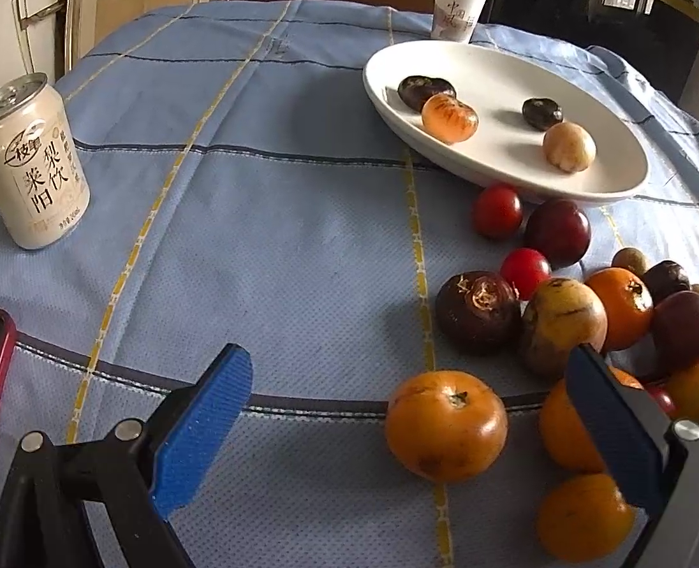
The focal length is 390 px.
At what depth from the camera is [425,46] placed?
33.3cm

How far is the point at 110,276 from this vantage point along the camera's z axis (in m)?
0.184

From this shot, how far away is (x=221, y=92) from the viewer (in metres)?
0.302

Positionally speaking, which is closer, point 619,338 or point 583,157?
point 619,338

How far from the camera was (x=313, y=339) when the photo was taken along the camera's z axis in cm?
17.7

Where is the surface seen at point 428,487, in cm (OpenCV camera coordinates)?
(2.8, 8.1, 13.8)

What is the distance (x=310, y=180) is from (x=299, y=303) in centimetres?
9.1

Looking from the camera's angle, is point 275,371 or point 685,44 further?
point 685,44

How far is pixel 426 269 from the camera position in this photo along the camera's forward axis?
8.10 inches

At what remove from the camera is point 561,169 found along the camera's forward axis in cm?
26.4

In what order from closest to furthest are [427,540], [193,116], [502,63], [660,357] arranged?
1. [427,540]
2. [660,357]
3. [193,116]
4. [502,63]

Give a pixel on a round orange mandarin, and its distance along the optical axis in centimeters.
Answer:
(446,424), 12.1 centimeters

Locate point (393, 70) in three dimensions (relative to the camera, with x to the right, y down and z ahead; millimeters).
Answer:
(35, -187, 308)

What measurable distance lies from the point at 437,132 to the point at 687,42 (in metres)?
1.642

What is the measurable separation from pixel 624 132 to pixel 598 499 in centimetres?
33.4

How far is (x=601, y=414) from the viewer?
0.258 ft

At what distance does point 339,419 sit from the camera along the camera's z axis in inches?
6.11

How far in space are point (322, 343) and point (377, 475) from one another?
0.063m
